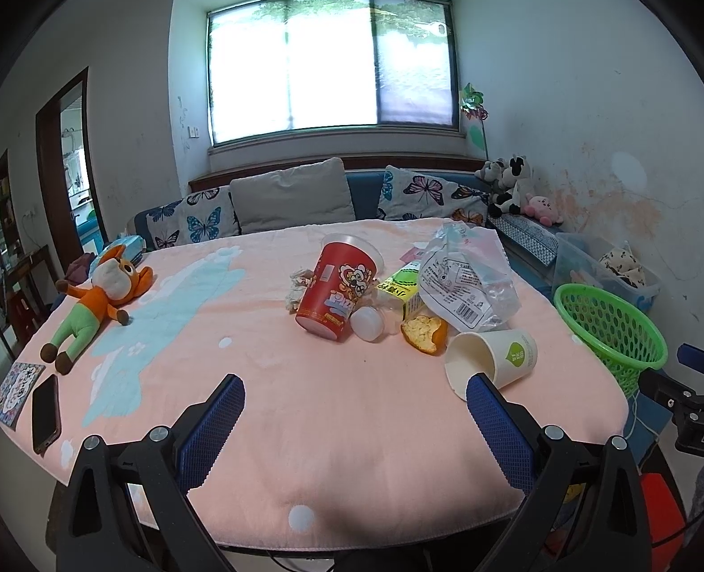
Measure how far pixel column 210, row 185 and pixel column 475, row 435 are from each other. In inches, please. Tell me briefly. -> About 74.9 inches apart.
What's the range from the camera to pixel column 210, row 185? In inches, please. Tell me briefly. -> Roughly 61.8 inches.
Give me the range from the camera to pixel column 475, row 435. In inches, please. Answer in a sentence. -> Pixel column 475, row 435 sits about 8.1 inches away.
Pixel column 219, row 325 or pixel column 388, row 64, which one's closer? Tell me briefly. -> Should be pixel column 219, row 325.
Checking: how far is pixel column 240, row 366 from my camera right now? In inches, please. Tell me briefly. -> About 11.8 inches from the camera.
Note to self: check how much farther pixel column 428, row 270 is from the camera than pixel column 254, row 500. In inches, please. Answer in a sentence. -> Depth difference is 6.3 inches.
